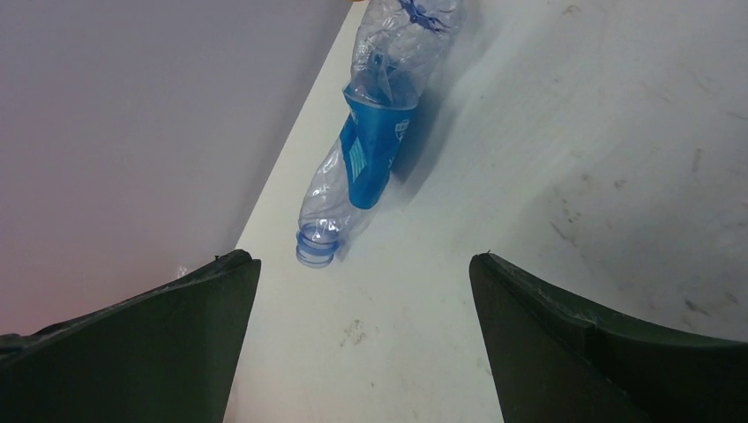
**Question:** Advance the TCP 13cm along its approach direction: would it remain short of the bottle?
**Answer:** No.

